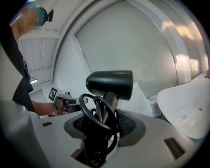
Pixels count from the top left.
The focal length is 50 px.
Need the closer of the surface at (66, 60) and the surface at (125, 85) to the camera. surface at (125, 85)
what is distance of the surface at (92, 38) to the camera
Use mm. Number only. 771
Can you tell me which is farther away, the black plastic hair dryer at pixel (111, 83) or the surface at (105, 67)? surface at (105, 67)
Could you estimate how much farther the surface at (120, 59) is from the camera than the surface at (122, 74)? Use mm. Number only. 612
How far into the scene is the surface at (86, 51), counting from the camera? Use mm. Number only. 925
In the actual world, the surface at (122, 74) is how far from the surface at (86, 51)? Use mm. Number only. 1157
